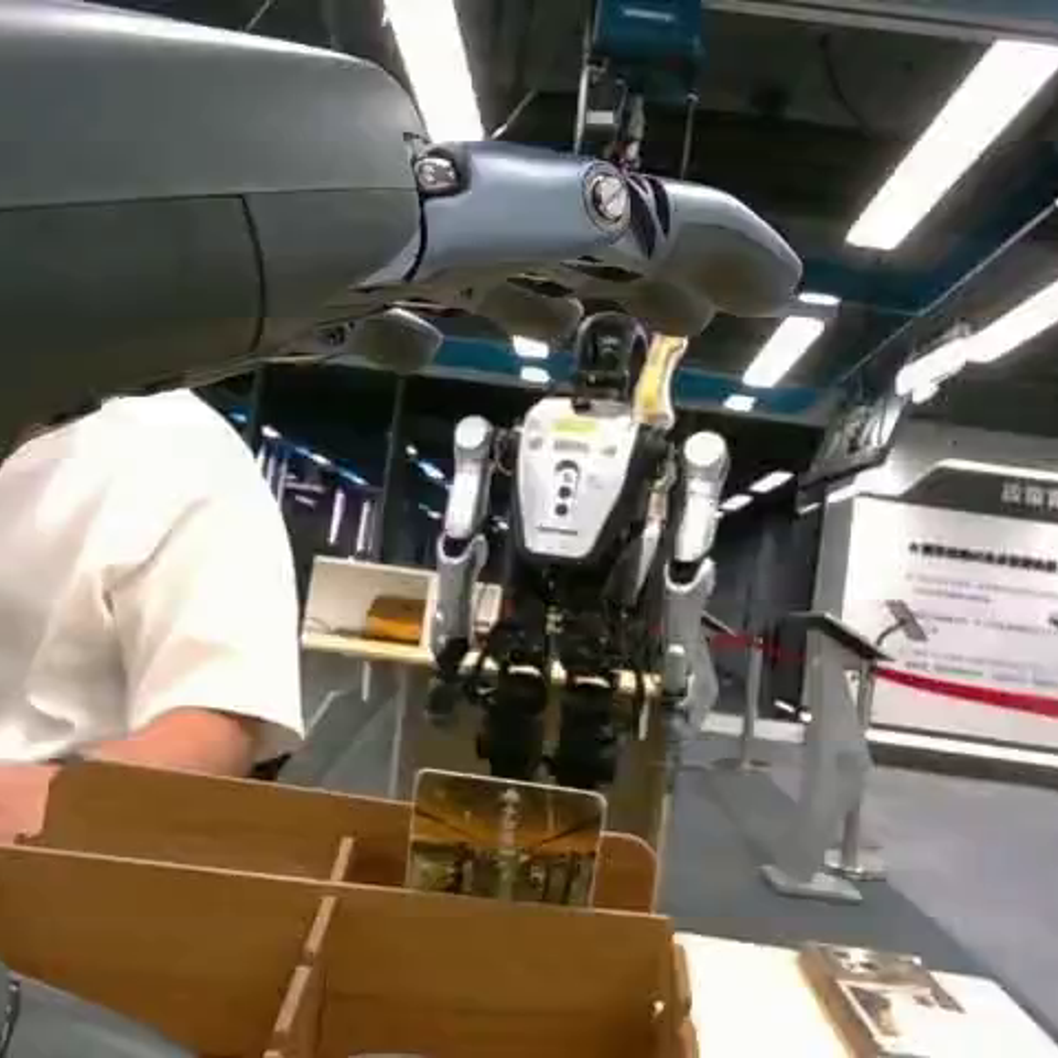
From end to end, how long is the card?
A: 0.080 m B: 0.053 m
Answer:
B: 0.053 m
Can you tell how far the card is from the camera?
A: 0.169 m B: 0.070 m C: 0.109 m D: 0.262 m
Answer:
D: 0.262 m
